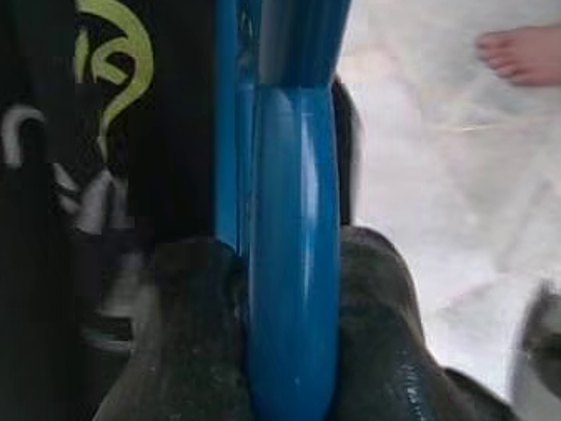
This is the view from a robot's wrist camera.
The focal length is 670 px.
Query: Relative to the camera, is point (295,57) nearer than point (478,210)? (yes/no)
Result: yes
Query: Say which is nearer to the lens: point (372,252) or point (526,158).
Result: point (372,252)
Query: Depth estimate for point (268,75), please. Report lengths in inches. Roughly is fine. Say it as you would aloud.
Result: three inches
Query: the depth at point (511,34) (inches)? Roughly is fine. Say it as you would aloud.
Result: thirty-nine inches
